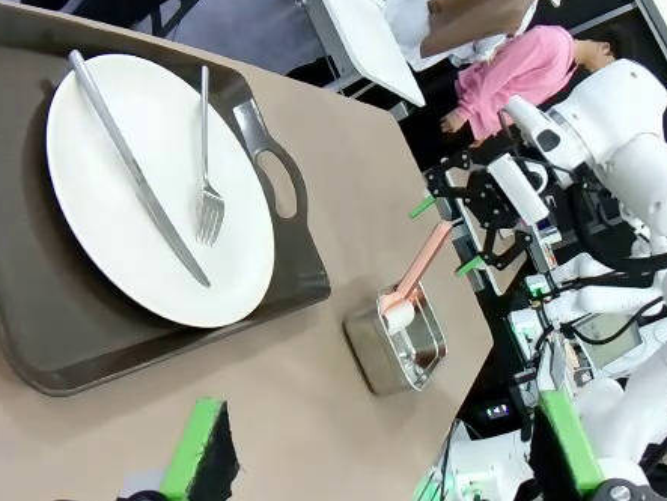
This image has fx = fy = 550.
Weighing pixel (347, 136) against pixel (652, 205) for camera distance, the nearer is pixel (652, 205).
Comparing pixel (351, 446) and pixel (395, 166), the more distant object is pixel (395, 166).
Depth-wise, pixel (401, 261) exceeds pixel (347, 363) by 284 millimeters.
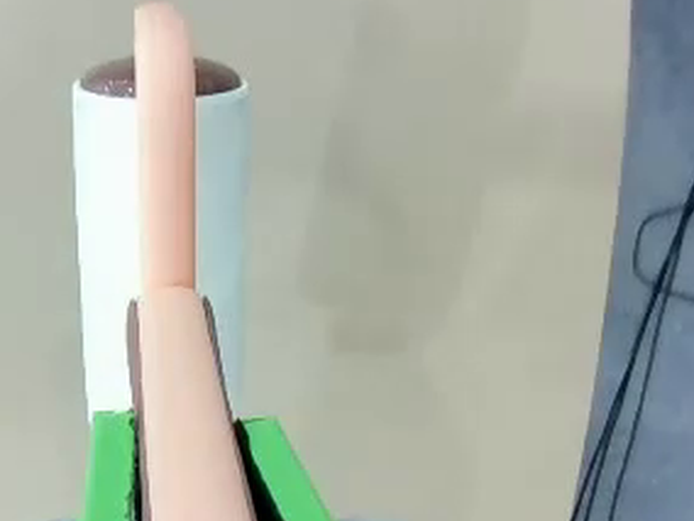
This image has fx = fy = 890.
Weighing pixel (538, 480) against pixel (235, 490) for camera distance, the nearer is pixel (235, 490).
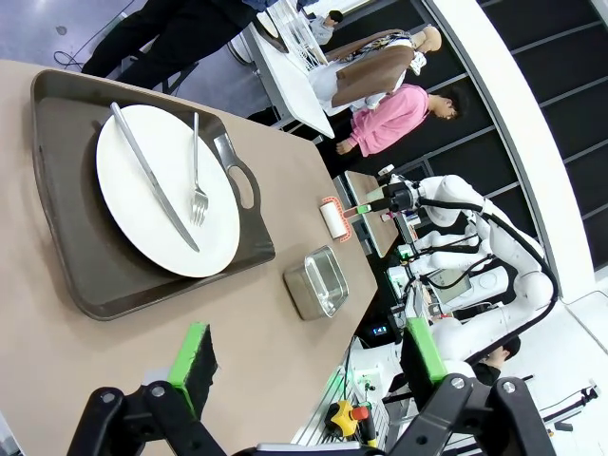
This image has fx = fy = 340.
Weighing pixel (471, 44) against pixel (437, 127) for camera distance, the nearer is pixel (471, 44).
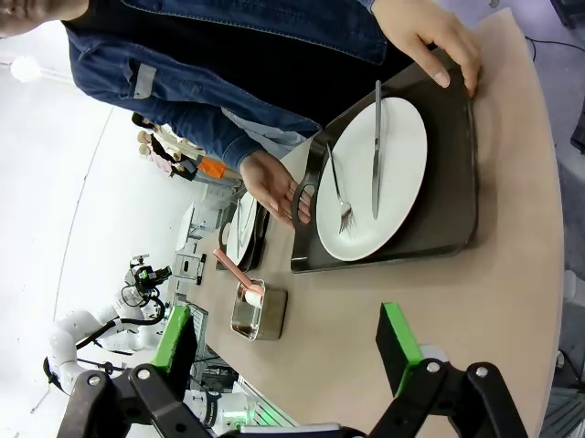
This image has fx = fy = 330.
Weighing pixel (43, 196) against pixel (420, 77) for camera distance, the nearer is pixel (420, 77).
